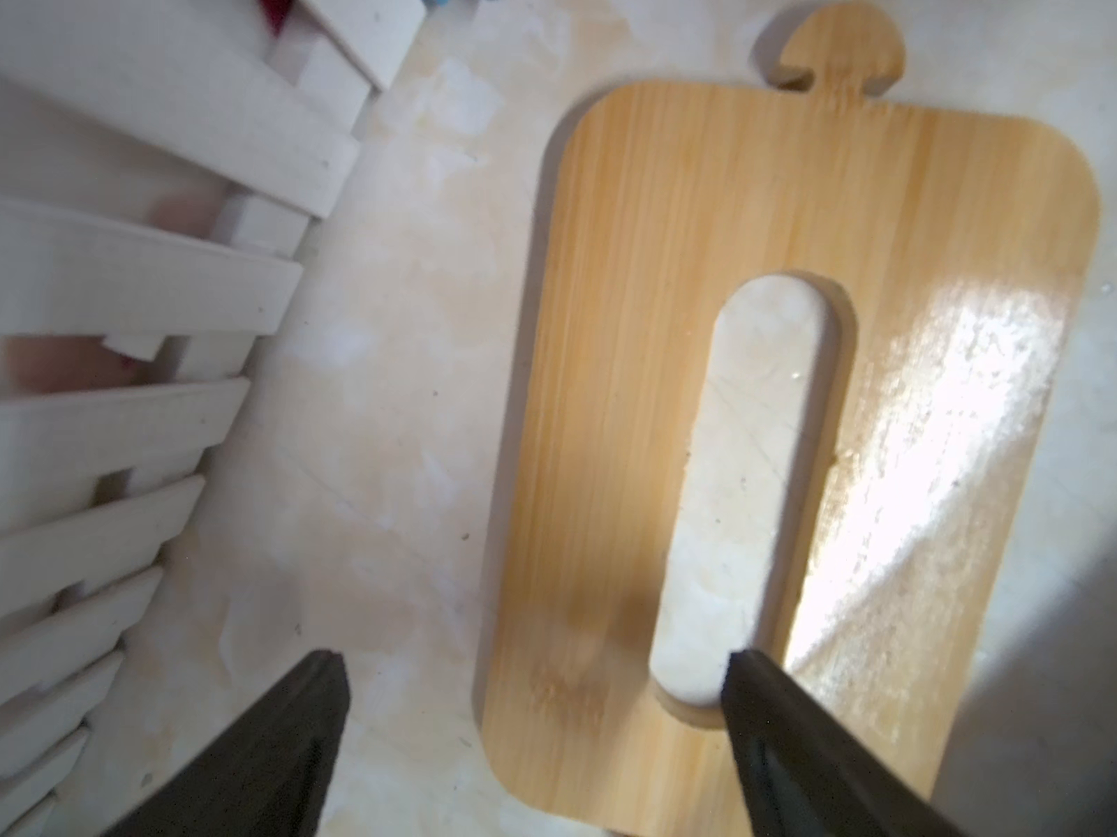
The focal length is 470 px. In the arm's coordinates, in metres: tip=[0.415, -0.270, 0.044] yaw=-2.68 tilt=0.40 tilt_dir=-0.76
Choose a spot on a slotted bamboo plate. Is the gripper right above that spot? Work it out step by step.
Slotted bamboo plate: at (934, 213)
Where the gripper would land: (545, 607)
Error right in the image ≈ 0.083 m
Error up in the image ≈ 0.090 m
Image right, in the arm's axes = (cos(yaw), sin(yaw)) = (cos(-2.68), sin(-2.68)) = (-0.895, -0.445)
Image up, in the arm's axes = (-sin(yaw), cos(yaw)) = (0.445, -0.895)
Move = error right × image right + error up × image up = 0.083 × (-0.895, -0.445) + 0.090 × (0.445, -0.895) = (-0.034, -0.117) m
Goal = tip + move = (0.415, -0.270) + (-0.034, -0.117) = (0.381, -0.387) m
Distance to move = √((-0.034)² + (-0.117)²) = 0.122 m
Lined up (within 0.02 m)? 0.122 ≥ 0.02, so no
